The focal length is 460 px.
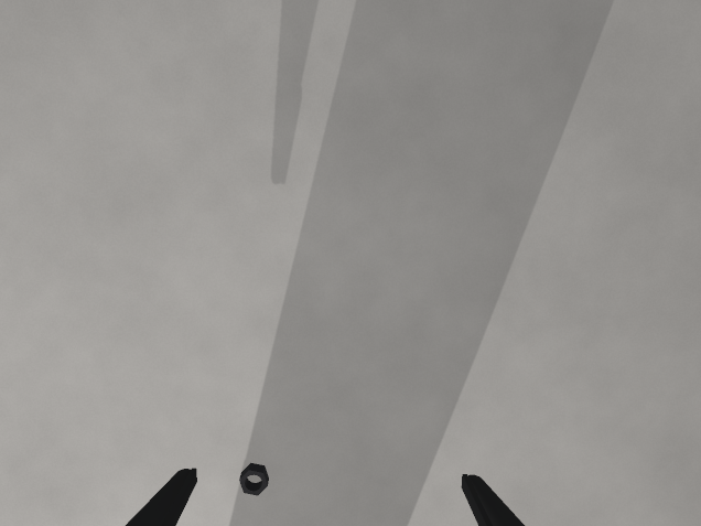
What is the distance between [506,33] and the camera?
21.4cm

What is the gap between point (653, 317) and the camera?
24.0 cm

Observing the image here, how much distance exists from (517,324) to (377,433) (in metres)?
0.091

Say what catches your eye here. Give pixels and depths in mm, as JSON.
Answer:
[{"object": "nut", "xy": [250, 485], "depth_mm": 233}]

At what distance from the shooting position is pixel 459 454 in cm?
24.2

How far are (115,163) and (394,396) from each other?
0.583 ft

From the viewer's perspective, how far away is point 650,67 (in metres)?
0.222

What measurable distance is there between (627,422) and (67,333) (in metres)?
0.290

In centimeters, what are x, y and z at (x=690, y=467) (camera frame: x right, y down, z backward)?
(18.0, 10.9, -25.3)

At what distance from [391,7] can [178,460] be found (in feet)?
0.803

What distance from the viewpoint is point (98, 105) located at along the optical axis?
0.671 feet

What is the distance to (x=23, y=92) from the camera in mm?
201

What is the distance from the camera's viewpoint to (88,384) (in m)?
0.222

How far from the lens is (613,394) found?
9.61 inches

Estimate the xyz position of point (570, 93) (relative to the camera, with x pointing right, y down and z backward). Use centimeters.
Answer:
(10.3, -8.0, -22.1)
